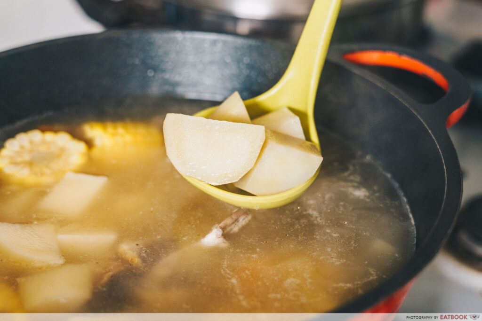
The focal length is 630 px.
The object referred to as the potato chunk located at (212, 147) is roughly 53 mm long.
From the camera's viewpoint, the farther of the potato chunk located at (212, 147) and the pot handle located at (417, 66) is the pot handle.
